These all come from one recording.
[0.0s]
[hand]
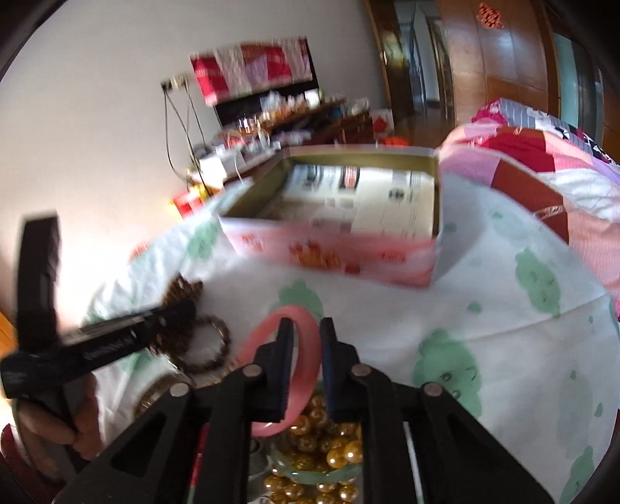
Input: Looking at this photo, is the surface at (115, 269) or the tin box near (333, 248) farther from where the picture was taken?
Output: Measured from the camera, the farther of the surface at (115, 269) and the tin box near (333, 248) is the surface at (115, 269).
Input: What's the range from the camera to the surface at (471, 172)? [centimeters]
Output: Along the camera's viewing axis, the surface at (471, 172) is 35.1 cm out.
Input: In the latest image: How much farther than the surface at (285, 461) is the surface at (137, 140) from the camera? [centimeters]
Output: The extra depth of the surface at (137, 140) over the surface at (285, 461) is 90.0 cm.
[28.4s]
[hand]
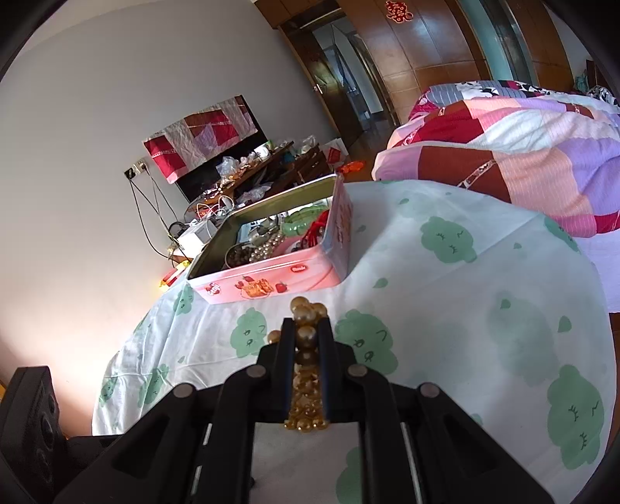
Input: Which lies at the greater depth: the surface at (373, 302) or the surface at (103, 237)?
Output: Depth comparison of the surface at (373, 302) and the surface at (103, 237): the farther is the surface at (103, 237).
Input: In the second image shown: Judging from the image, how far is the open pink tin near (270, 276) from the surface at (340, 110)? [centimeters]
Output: In the real scene, the open pink tin near (270, 276) and the surface at (340, 110) are separated by 347.5 cm, point to point.
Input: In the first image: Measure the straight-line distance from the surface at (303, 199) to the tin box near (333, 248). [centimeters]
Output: The distance from the surface at (303, 199) to the tin box near (333, 248) is 13.2 cm.
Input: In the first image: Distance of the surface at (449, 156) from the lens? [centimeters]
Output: The surface at (449, 156) lies at roughly 43.1 cm from the camera.
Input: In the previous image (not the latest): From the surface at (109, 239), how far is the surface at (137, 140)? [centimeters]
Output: The surface at (109, 239) and the surface at (137, 140) sit about 62.2 cm from each other.
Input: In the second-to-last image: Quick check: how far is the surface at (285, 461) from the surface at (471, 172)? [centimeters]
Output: The direct distance between the surface at (285, 461) and the surface at (471, 172) works out to 51.2 cm.
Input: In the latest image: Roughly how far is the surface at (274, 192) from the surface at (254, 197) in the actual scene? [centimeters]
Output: The distance of the surface at (274, 192) from the surface at (254, 197) is about 21.0 cm.
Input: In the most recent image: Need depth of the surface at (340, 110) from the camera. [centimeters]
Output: Judging by eye, the surface at (340, 110) is 284.8 cm from the camera.
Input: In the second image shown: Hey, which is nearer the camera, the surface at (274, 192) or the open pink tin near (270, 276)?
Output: Of the surface at (274, 192) and the open pink tin near (270, 276), the camera is closer to the open pink tin near (270, 276).
